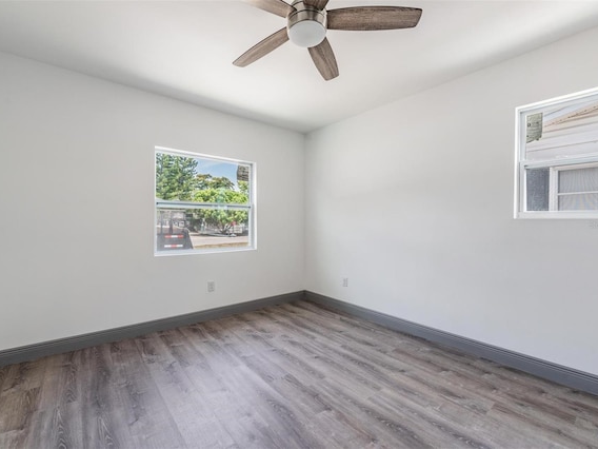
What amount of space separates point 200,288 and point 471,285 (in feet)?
9.85

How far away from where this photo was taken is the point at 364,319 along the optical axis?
3.69m

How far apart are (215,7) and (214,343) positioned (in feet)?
9.51

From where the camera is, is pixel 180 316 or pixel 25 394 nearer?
pixel 25 394

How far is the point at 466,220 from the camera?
2835 millimetres

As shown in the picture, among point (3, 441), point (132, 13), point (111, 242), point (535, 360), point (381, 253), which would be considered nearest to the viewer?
point (3, 441)

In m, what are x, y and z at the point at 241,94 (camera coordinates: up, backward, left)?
(1.47, -3.18, 0.65)

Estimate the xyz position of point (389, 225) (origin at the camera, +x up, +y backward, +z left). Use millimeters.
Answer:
(-6, -3497, -1093)

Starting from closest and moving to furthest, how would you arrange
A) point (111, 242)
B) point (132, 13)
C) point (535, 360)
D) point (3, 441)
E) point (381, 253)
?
point (3, 441)
point (132, 13)
point (535, 360)
point (111, 242)
point (381, 253)

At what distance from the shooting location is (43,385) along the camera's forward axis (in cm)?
209

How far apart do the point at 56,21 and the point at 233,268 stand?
9.53 ft

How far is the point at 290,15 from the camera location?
1651 millimetres

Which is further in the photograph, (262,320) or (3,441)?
(262,320)

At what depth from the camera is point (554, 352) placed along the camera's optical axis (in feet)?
7.67

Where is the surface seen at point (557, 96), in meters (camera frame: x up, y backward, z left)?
(1.02, -2.34, -2.07)

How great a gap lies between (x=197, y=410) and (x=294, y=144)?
3.70 meters

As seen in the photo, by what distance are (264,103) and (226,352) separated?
2812 millimetres

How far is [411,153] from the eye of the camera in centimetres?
328

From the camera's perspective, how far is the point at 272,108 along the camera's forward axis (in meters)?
3.56

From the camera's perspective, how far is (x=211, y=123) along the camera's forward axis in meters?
3.60

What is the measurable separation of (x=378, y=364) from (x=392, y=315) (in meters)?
1.00

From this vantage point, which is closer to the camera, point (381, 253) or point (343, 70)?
point (343, 70)

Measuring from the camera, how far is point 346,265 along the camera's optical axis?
3.99m
